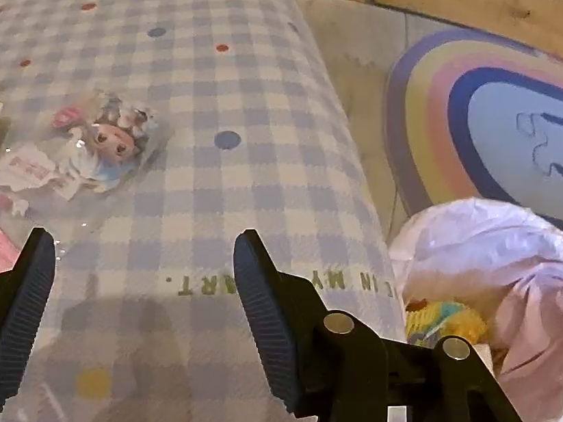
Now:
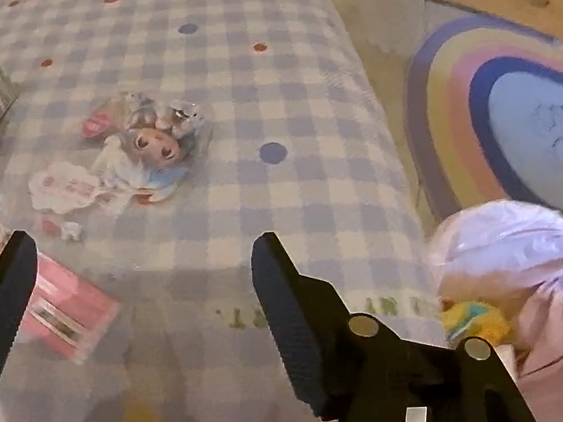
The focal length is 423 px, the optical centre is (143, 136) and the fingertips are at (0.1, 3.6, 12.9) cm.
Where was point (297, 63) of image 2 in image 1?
[257, 61]
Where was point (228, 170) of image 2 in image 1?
[184, 155]
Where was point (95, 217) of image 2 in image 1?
[45, 198]
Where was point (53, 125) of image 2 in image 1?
[29, 118]
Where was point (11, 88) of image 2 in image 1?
out of view
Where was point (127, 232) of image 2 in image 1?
[77, 213]
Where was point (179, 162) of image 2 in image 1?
[130, 159]
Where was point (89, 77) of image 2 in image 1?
[64, 75]
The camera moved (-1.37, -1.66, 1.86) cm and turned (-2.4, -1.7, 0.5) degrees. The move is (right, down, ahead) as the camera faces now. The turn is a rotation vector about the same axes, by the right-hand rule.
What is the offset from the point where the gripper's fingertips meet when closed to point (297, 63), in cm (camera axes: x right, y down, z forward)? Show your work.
Same point in image 1: (257, 61)
Lens distortion: too large to triangulate
Estimated depth ≈ 26.4 cm
Right of the camera ≈ 10.2 cm
Down from the camera ≈ -4.8 cm
Offset = (right, down, depth) − fingertips = (10.2, -4.8, 26.4) − (0.1, 3.6, 12.9) = (10.1, -8.4, 13.5) cm
Between the fingers? no
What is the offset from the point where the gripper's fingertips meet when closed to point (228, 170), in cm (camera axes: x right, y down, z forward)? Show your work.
Same point in image 1: (184, 155)
Lens distortion: small
Corrected for the turn = (184, 155) rotated by (2.4, 1.7, -0.5) degrees = (197, 137)
Shift in y = 137 − 170 = -33 px
Pixels from centre = 137 − 136 = 1 px
Depth = (focal length × move down − pixels from centre × move ahead) ÷ shift = (423 × (-1.66) − 1 × 1.86) ÷ (-33) = (-702.18 − 1.86) ÷ (-33) = -704.04 ÷ (-33) = 21.3 cm
Right of the camera = (x − centre x) × depth ÷ focal length = (228 − 143) × 21.3 ÷ 423 = 4.3 cm
Down from the camera = (y − centre y) × depth ÷ focal length = (170 − 136) × 21.3 ÷ 423 = 1.7 cm
Offset = (right, down, depth) − fingertips = (4.3, 1.7, 21.3) − (0.1, 3.6, 12.9) = (4.2, -1.9, 8.4) cm
Between the fingers? no
